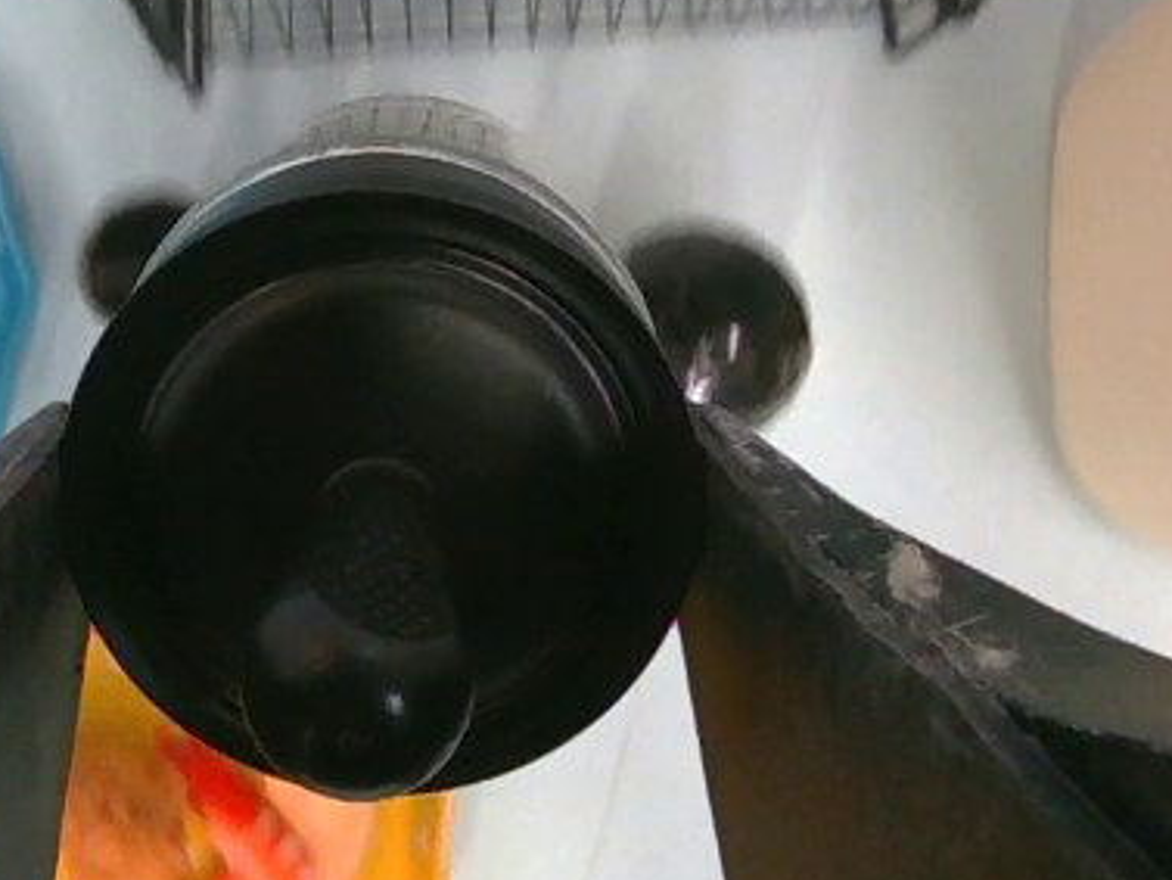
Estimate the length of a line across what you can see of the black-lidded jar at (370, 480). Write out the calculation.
Physical size ≈ 6.1 cm
Endpoints: (115, 655), (638, 297)
Size in the image = √((638 - 115)² + (655 - 297)²) = 634 px
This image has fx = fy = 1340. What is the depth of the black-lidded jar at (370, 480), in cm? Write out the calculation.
Depth = focal length · physical size / size in the image = 1340 · 6.1 / 634 = 12.9 cm
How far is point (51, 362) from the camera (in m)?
0.458
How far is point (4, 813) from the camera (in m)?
0.106
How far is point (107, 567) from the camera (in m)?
0.128
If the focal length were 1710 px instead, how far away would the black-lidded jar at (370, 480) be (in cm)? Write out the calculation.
Depth = focal length · physical size / size in the image = 1710 · 6.1 / 634 = 16.5 cm
